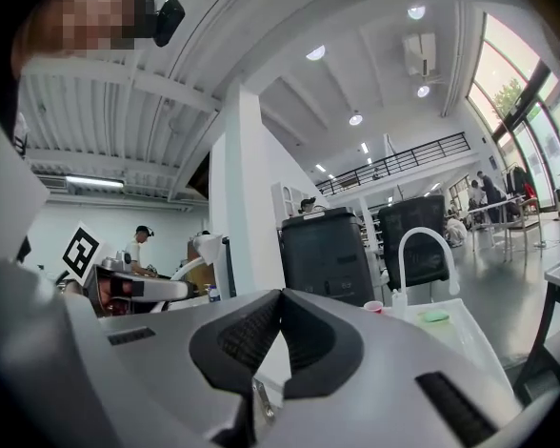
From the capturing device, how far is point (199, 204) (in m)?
3.555

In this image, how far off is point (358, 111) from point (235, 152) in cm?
588.3

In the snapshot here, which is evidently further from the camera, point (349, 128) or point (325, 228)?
point (349, 128)

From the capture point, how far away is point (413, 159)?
3661mm

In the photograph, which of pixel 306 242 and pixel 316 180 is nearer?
pixel 306 242

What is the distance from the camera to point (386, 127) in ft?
13.241

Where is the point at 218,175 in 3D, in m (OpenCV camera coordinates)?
(-0.808, -0.625, 1.756)

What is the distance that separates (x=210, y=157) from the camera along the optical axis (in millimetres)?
1794

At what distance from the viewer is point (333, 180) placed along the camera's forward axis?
6026mm

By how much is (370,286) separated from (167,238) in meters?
4.115

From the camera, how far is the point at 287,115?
14.988 feet

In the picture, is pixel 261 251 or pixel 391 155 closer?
pixel 261 251

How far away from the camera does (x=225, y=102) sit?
1140mm

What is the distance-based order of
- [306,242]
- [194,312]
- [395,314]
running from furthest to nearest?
1. [306,242]
2. [395,314]
3. [194,312]

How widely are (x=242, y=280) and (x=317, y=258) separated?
0.475 metres

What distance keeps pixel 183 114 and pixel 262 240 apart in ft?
6.453

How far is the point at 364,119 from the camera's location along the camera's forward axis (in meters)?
4.315

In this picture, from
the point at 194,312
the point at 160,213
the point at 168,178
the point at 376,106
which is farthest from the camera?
the point at 376,106

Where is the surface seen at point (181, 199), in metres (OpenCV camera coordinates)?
(-2.532, -0.606, 3.278)

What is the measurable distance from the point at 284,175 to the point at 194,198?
2436mm

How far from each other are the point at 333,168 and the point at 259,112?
5.957 meters

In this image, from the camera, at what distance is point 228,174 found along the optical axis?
0.941m

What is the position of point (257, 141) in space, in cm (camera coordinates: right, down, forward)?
(-17.4, -62.6, 99.8)
